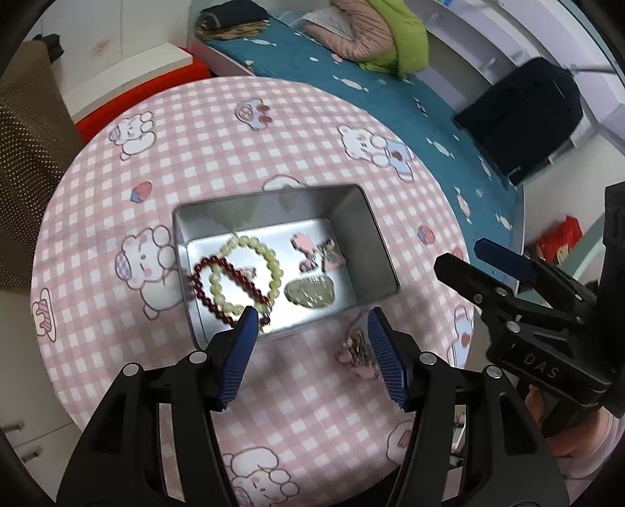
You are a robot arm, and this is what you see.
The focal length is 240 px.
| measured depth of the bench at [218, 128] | 23.9 cm. |
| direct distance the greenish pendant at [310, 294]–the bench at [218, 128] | 21.3 cm. |
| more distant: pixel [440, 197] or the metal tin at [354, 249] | Pixel [440, 197]. |
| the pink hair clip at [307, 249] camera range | 22.1 cm. |
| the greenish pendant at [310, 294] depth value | 20.9 cm. |
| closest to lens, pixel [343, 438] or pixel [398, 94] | Pixel [343, 438]. |
